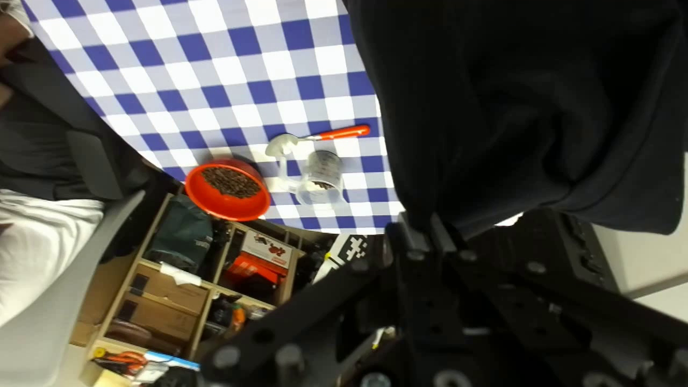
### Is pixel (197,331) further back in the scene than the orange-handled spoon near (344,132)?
yes

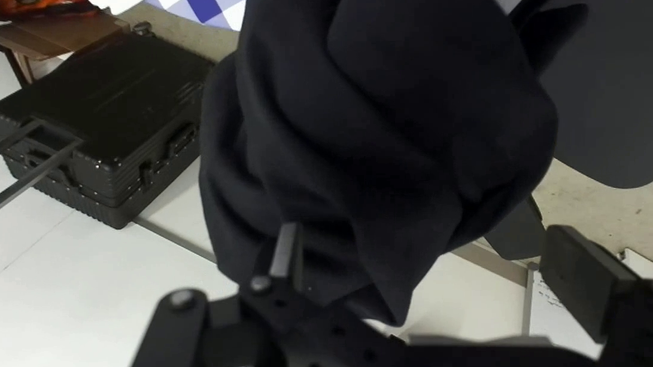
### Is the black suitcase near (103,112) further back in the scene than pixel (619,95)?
yes

